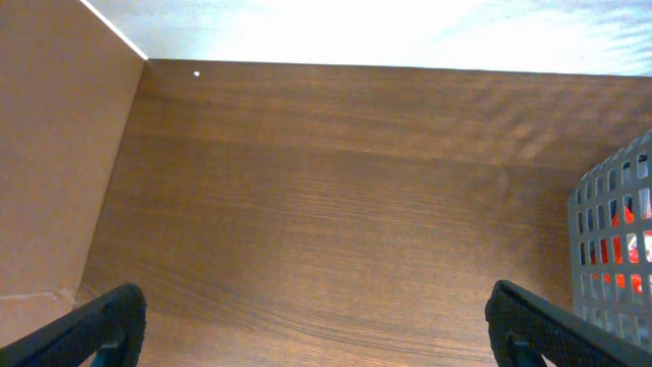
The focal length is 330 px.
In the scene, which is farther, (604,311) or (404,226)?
(404,226)

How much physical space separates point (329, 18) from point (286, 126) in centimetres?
17.3

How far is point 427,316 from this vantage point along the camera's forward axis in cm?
43.5

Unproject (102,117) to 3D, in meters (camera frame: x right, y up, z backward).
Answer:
(-0.370, 0.109, -0.536)

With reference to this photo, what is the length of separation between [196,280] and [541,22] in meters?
0.582

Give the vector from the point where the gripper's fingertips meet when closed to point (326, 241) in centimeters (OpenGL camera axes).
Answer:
(-0.2, -4.8, -38.4)

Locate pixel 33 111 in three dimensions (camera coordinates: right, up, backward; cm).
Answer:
(-39.2, 9.6, -43.4)

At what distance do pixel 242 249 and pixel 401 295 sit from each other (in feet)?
0.780

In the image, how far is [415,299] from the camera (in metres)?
0.442

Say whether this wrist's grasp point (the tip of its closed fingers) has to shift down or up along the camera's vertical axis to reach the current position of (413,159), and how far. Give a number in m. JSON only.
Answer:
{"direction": "up", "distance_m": 0.070}

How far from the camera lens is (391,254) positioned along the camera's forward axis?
0.461 metres

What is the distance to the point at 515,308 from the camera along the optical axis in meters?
0.078

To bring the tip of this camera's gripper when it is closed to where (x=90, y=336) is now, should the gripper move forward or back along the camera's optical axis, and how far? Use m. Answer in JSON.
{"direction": "back", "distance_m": 0.031}

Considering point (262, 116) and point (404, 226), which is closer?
point (404, 226)

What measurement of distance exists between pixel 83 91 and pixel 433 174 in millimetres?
542

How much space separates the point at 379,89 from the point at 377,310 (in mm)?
333

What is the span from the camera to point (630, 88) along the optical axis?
1.548ft

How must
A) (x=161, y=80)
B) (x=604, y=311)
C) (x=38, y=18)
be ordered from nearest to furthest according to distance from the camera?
(x=604, y=311)
(x=38, y=18)
(x=161, y=80)

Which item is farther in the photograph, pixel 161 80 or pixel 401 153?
pixel 161 80

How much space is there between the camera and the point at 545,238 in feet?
1.438

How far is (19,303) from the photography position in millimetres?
444

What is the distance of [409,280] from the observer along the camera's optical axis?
1.475 feet

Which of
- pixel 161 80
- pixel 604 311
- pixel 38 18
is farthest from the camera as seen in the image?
pixel 161 80

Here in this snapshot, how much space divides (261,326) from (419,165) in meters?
0.322

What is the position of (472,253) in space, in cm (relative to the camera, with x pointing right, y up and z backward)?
(19.5, -9.4, -44.7)

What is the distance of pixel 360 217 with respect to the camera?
48.1cm

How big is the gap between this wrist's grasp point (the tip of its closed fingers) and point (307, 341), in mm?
397
